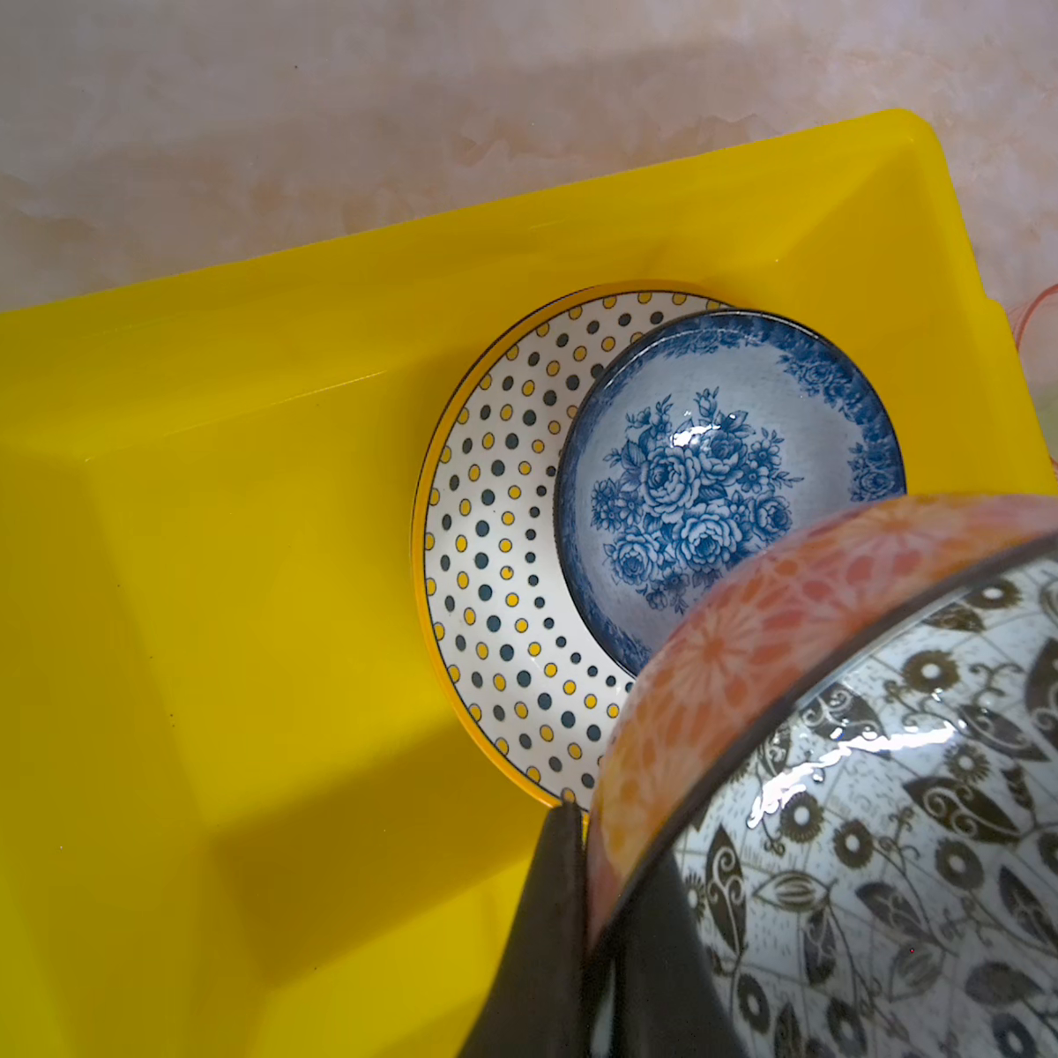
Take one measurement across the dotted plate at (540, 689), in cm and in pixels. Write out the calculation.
Real size ~ 16.9 cm
Edge pixels: (485, 751), (595, 288)
Size in pixels = sqrt((595 - 485)**2 + (751 - 288)**2) = 476 px
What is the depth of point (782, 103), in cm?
33.3
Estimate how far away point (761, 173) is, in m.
0.214
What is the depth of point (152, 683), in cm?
23.2
